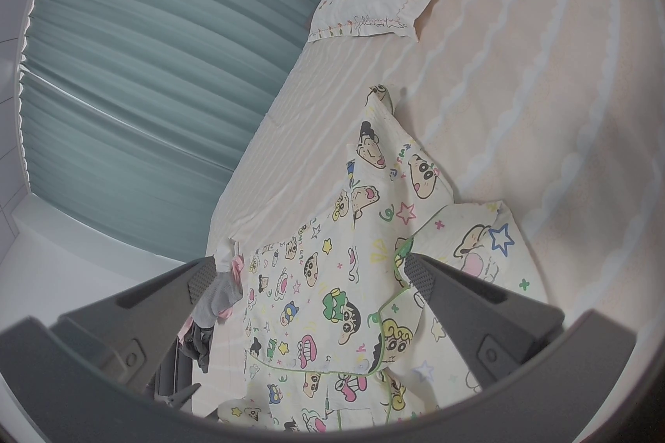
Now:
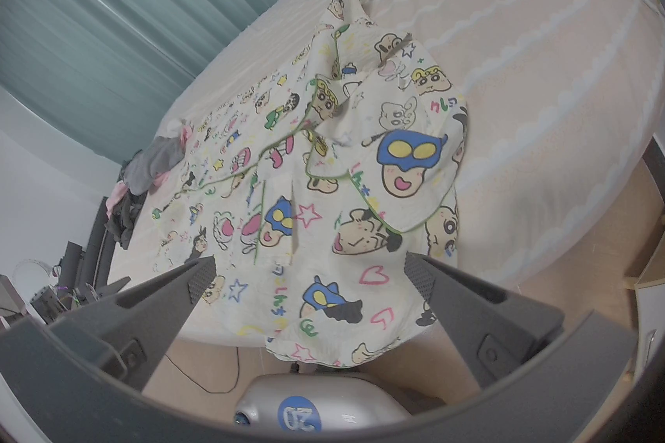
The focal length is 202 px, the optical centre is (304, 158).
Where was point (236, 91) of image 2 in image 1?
[276, 228]
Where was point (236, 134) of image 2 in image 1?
[293, 306]
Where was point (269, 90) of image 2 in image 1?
[315, 255]
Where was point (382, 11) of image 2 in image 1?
[430, 123]
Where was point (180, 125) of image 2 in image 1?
[229, 254]
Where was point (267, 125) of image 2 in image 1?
[326, 314]
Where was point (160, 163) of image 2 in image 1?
[220, 302]
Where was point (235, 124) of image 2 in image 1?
[287, 288]
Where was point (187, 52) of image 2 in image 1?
[217, 149]
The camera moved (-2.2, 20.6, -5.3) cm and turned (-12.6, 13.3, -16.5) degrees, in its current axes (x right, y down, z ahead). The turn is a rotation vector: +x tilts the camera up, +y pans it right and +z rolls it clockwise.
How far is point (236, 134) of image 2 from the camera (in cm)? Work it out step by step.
Same point in image 1: (293, 306)
Lens distortion: too large to triangulate
Estimated depth ≈ 37.9 cm
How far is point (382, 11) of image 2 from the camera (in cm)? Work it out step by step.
Same point in image 1: (430, 123)
Lens distortion: too large to triangulate
Estimated depth ≈ 29.6 cm
